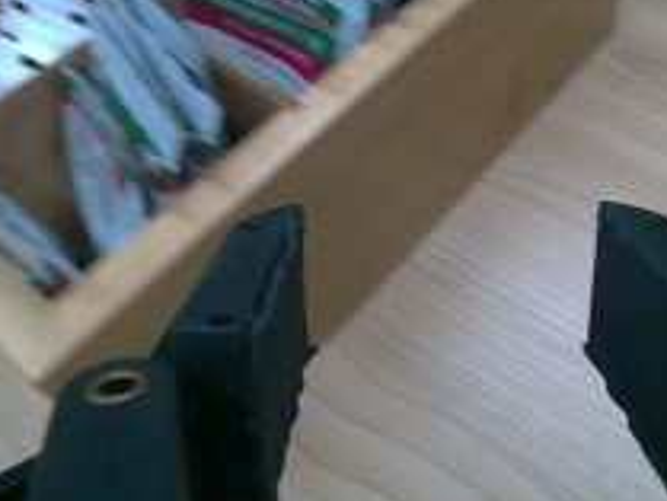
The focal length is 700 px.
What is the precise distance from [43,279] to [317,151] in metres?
0.064

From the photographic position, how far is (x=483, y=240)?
22.1 cm

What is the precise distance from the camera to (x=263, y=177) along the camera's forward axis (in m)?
0.154

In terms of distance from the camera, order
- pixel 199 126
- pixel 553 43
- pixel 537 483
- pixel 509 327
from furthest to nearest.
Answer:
pixel 553 43 > pixel 509 327 > pixel 537 483 > pixel 199 126

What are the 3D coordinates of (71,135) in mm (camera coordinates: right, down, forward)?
(-71, -32, 195)

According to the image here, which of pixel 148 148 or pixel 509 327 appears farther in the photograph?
pixel 509 327

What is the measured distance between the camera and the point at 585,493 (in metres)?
0.173

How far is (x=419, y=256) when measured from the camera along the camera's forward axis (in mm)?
222

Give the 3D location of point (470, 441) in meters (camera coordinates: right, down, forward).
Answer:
(0.037, 0.051, 0.186)

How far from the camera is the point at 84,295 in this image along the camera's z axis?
0.470ft

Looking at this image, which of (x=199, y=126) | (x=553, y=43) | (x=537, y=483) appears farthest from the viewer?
(x=553, y=43)

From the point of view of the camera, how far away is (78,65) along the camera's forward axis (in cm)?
19.5

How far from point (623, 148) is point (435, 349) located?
9.9cm

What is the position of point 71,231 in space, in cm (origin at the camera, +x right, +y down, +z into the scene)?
(-8.0, -0.6, 22.2)

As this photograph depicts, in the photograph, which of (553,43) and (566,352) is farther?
(553,43)

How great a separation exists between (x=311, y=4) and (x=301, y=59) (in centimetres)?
2.2

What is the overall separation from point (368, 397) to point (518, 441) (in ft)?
0.141

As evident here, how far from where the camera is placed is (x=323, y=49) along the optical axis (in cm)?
17.0

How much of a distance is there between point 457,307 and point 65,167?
0.123 meters

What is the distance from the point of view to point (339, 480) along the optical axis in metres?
0.188

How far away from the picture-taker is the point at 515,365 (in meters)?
0.195

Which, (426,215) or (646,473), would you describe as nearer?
(646,473)

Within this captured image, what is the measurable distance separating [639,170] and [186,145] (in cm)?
15.3
